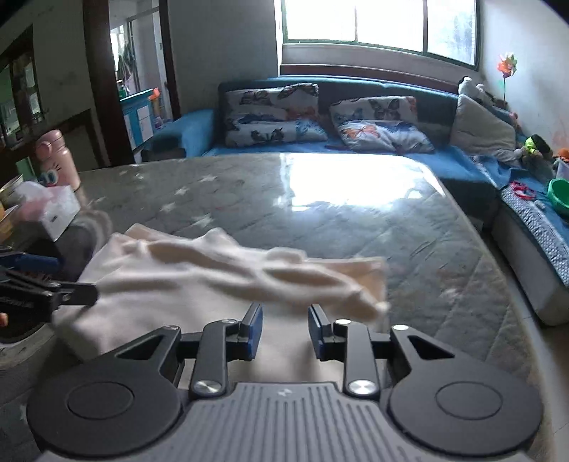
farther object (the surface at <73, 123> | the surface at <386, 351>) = surface at <73, 123>
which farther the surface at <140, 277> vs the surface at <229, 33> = surface at <229, 33>
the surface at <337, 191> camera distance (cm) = 35.0
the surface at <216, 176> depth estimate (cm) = 40.4
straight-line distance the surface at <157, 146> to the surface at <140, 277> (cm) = 113.1
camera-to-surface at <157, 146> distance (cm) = 109.9
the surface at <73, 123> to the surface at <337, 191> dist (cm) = 245.0
